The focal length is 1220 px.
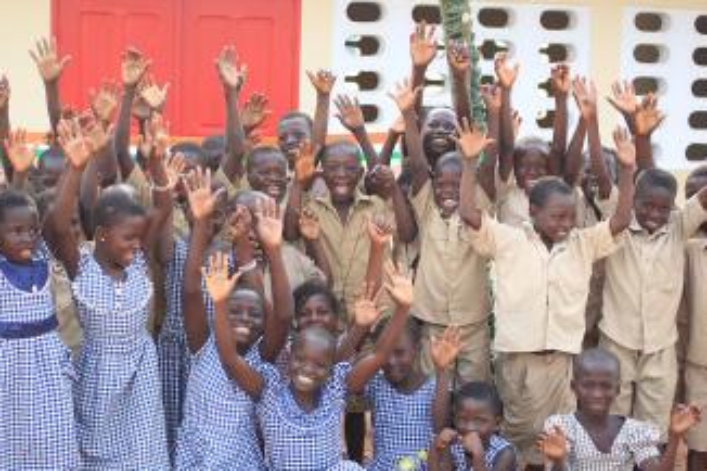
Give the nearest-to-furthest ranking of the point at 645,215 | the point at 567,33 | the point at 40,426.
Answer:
the point at 40,426 → the point at 645,215 → the point at 567,33

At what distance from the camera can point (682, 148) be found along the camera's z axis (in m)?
7.70

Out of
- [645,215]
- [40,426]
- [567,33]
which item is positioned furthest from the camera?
[567,33]

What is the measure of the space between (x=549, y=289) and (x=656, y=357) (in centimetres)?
48

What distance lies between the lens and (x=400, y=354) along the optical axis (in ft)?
12.9

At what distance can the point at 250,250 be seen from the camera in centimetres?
385

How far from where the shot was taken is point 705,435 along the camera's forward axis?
4324mm

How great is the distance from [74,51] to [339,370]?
360 centimetres

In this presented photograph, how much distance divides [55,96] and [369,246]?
128 centimetres

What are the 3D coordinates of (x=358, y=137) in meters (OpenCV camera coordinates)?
(0.02, -0.36, 4.53)

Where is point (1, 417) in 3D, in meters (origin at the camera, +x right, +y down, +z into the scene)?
(-1.03, 0.53, 3.52)

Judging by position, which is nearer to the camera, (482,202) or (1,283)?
(1,283)

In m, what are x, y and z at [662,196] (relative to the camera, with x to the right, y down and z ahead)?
(1.05, -0.13, 4.18)

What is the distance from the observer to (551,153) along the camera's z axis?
14.8 feet

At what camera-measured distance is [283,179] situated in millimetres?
4202

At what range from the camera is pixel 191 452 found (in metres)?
3.75

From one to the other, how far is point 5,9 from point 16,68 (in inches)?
12.8

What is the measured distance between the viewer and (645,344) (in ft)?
13.8

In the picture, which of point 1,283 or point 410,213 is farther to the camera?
point 410,213

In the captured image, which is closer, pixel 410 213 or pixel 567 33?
pixel 410 213

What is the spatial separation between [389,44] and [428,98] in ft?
2.74

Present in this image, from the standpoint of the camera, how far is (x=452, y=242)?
425 cm

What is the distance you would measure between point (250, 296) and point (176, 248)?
17.7 inches
